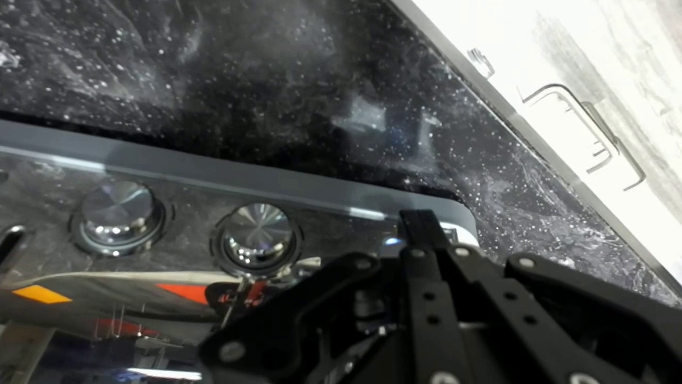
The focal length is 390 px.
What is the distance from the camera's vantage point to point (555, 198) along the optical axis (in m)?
0.214

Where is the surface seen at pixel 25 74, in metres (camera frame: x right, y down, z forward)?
(-0.142, -0.053, 0.175)

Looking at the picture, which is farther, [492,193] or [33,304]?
[492,193]

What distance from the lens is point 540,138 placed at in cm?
19.7

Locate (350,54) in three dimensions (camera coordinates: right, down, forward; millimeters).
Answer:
(3, -56, 158)

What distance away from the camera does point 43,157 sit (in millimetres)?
173

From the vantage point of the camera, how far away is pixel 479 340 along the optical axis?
9.0 cm

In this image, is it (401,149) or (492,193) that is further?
(492,193)

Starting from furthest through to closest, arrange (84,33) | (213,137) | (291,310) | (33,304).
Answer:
(213,137), (84,33), (33,304), (291,310)

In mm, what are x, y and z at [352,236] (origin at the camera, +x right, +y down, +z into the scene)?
(4, 20, 182)

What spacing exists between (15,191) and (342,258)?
5.51 inches

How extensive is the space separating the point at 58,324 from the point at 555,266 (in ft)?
0.540

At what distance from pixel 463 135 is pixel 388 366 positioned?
12.9cm

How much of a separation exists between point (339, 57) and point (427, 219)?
0.245 feet

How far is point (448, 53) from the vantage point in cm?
16.0

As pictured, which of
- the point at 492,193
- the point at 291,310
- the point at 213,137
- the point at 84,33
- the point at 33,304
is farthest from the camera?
the point at 492,193

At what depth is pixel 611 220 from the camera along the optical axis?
225 millimetres

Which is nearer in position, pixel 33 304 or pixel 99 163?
pixel 33 304

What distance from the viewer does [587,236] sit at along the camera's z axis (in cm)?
23.3

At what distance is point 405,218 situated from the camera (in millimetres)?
157

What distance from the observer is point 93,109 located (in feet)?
0.608

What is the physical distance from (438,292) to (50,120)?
0.660 ft

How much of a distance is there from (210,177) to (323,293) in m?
0.100
